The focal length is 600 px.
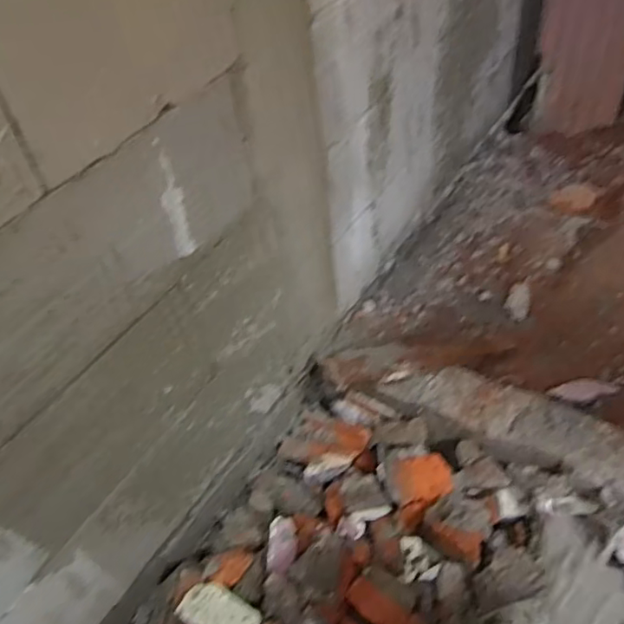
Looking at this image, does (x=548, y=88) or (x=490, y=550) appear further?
(x=548, y=88)

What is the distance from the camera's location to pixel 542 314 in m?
1.32

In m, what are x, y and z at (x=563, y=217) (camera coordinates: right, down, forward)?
(0.646, -0.242, 1.518)

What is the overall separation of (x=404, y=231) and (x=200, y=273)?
73.1 cm

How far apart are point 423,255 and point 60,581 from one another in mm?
1057

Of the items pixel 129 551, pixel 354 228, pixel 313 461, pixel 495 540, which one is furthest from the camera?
pixel 354 228

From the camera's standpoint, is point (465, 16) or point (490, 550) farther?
point (465, 16)

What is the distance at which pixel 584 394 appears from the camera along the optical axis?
1.11 meters

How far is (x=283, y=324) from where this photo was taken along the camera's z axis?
106.1cm

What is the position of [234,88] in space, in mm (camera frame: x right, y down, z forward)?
(-96, -278, 772)

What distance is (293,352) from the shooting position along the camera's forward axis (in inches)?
44.51

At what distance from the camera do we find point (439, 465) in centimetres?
101.1

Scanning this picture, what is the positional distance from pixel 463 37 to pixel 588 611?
1215mm

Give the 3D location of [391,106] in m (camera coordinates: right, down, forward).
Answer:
(0.154, -0.393, 1.167)

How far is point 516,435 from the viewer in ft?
3.43

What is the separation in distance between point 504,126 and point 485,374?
3.083ft

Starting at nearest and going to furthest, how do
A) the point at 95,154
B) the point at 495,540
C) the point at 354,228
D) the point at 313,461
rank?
the point at 95,154, the point at 495,540, the point at 313,461, the point at 354,228

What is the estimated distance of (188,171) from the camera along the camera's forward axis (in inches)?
29.57

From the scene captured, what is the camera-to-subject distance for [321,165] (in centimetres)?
100.0

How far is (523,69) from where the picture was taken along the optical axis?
1.76 meters

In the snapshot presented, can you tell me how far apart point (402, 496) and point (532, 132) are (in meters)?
1.25

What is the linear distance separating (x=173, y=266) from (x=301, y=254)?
1.013 feet

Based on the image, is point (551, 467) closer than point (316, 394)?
Yes
